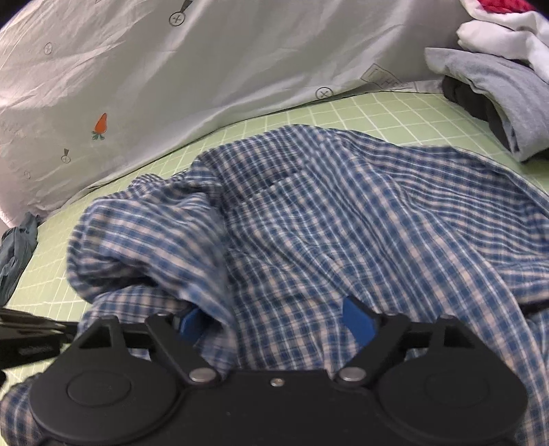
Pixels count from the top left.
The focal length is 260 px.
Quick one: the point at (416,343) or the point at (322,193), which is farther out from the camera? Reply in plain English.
Probably the point at (322,193).
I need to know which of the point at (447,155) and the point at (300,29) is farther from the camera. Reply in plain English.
The point at (300,29) sits farther back.
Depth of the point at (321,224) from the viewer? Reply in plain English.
That's 21.3 cm.
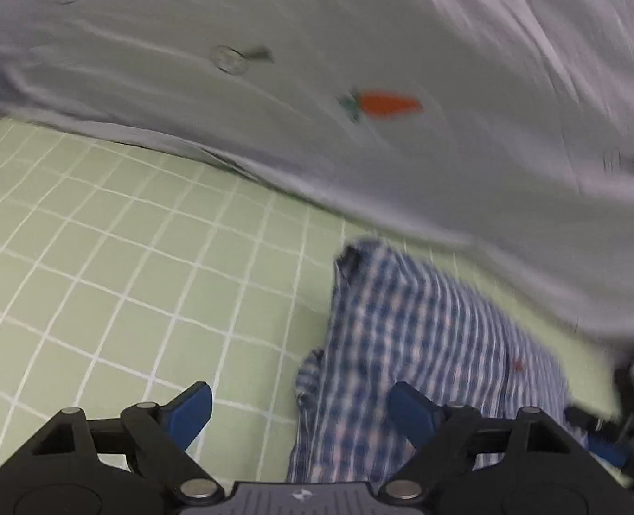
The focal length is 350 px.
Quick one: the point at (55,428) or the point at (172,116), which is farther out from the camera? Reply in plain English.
Probably the point at (172,116).
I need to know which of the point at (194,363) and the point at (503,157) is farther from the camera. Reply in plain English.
The point at (503,157) sits farther back.
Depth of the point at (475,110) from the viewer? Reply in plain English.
That's 28.9 cm.
